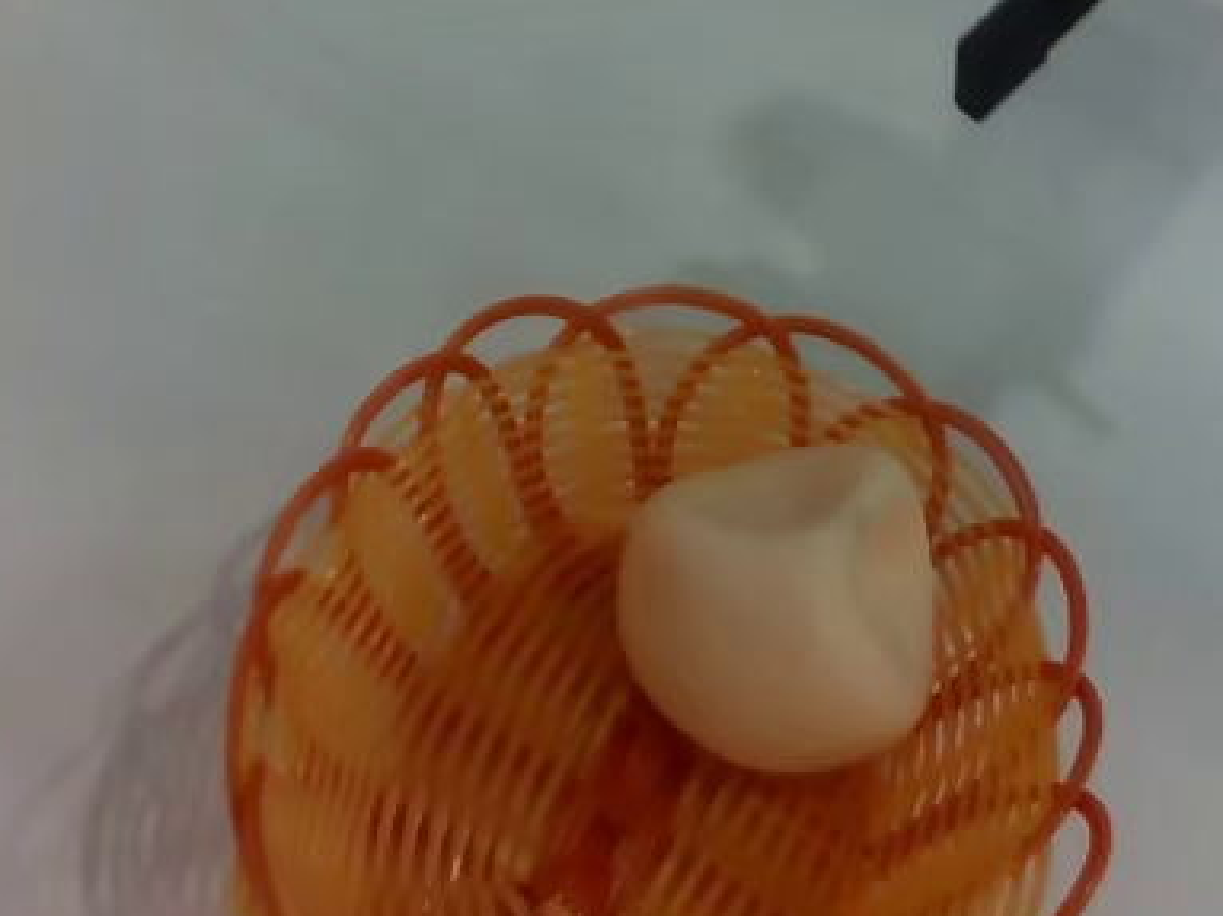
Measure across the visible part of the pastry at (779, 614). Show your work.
Real size: about 5.5 cm
Endpoints: (619, 641), (937, 588)
Size in the image = sqrt((937 - 619)^2 + (641 - 588)^2) = 322 px
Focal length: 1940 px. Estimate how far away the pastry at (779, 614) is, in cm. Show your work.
Depth = focal length * real size / size in the image = 1940 * 5.5 / 322 = 33.1 cm
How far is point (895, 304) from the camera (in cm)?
47.1
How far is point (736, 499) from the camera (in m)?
0.319
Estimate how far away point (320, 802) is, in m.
0.286
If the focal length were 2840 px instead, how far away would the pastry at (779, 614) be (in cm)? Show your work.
Depth = focal length * real size / size in the image = 2840 * 5.5 / 322 = 48.5 cm
